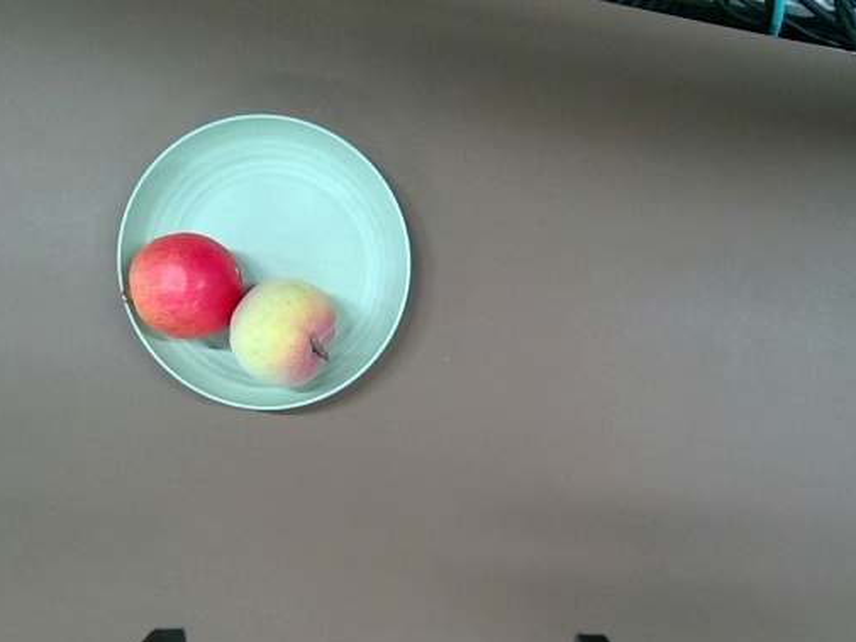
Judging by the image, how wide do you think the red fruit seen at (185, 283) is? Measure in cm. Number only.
7.6
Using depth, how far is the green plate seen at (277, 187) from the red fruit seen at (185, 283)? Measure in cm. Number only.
11.9
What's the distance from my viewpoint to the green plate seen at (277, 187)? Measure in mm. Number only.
523
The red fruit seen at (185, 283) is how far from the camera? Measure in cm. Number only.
46.2
